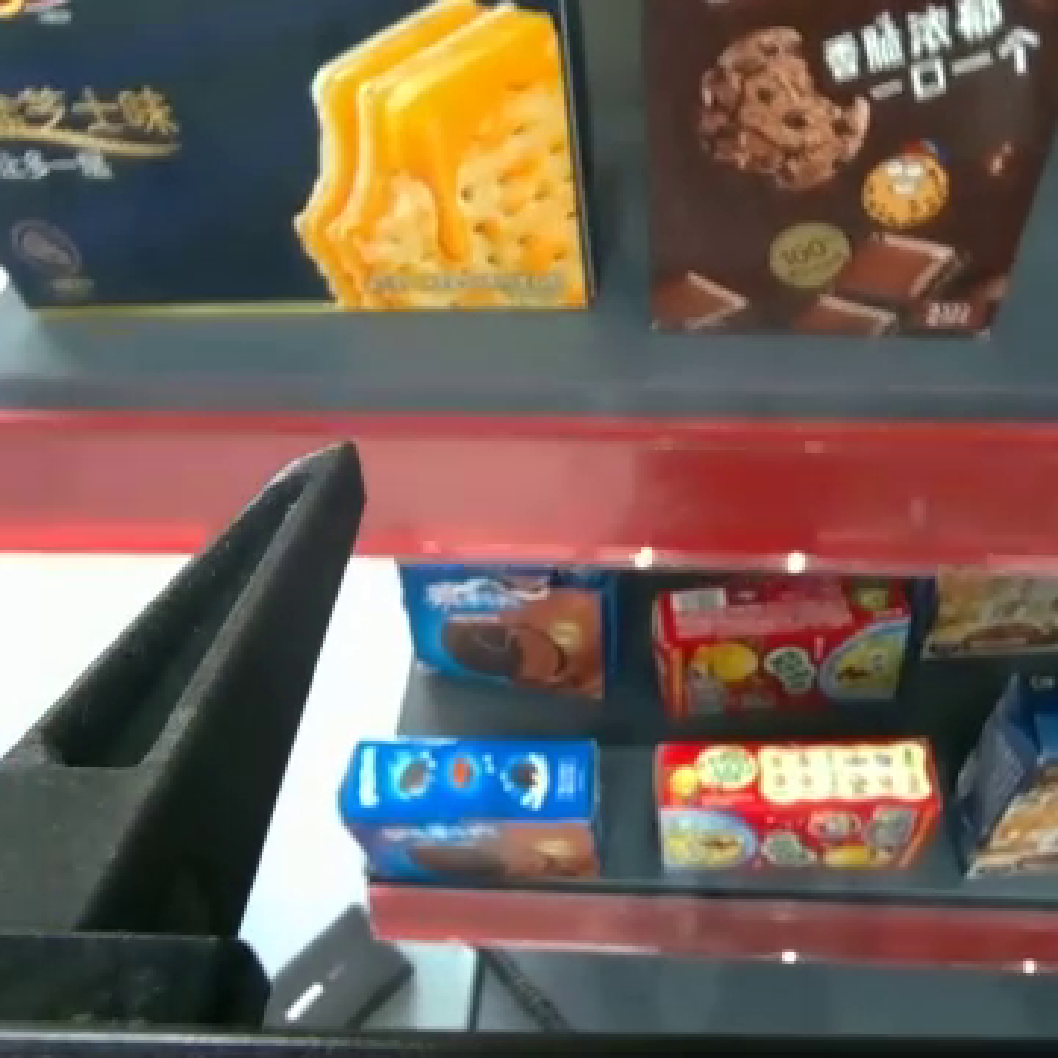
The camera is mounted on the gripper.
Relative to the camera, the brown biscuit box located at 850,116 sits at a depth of 19.6 centimetres.
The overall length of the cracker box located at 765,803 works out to 14.6 centimetres.
